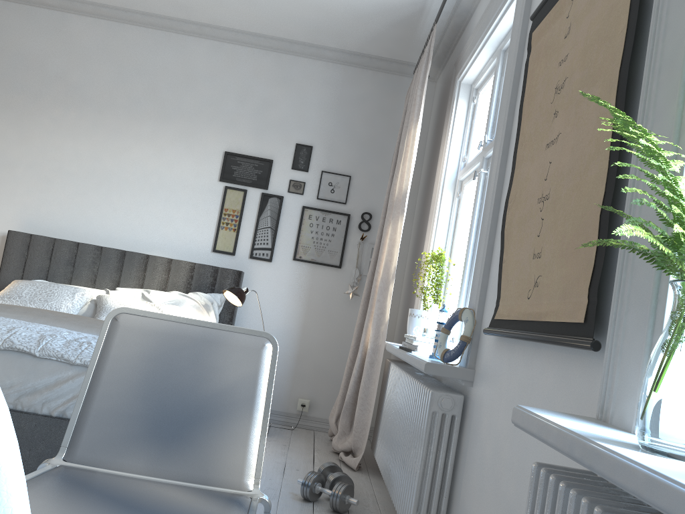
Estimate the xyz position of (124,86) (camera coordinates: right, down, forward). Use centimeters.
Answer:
(-164, -137, 447)

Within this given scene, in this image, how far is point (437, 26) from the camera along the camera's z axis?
153 inches

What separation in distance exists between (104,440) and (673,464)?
3.69ft

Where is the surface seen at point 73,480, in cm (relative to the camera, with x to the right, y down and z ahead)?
(-54, 43, 119)

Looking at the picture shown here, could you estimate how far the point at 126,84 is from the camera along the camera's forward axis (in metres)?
4.47

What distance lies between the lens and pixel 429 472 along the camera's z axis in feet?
7.11

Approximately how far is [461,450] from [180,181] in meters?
3.10

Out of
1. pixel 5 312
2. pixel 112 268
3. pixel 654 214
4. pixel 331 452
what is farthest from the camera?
pixel 112 268

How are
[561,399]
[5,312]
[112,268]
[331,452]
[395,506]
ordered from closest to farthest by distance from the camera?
[561,399] < [395,506] < [5,312] < [331,452] < [112,268]

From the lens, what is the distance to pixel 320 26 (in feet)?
13.6

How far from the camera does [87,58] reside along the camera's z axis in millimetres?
4471

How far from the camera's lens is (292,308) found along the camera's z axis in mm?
4412

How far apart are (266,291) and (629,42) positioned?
340 centimetres

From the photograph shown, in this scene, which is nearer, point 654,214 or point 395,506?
point 654,214

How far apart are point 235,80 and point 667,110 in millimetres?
3839

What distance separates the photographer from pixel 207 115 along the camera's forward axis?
448 cm

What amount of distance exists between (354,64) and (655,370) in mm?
4071

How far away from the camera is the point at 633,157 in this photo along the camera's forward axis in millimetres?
1227

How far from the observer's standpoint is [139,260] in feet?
13.9

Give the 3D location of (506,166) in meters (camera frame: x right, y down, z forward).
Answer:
(0.62, -0.38, 2.25)

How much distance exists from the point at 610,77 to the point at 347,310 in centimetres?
321

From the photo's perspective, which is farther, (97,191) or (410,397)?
(97,191)

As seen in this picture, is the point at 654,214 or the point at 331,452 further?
the point at 331,452
